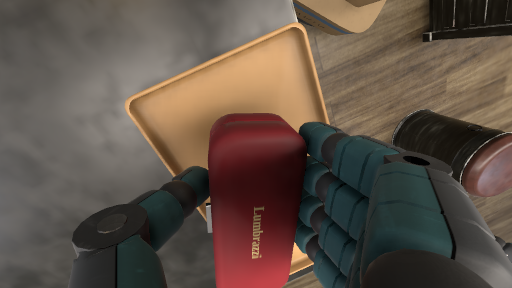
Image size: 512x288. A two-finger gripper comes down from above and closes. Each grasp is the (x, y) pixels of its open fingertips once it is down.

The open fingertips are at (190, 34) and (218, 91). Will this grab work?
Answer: Yes

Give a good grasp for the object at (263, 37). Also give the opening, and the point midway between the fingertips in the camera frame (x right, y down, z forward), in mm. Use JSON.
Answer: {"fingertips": [[204, 46], [218, 75]], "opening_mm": 27, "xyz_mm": [-40, -75, 185]}

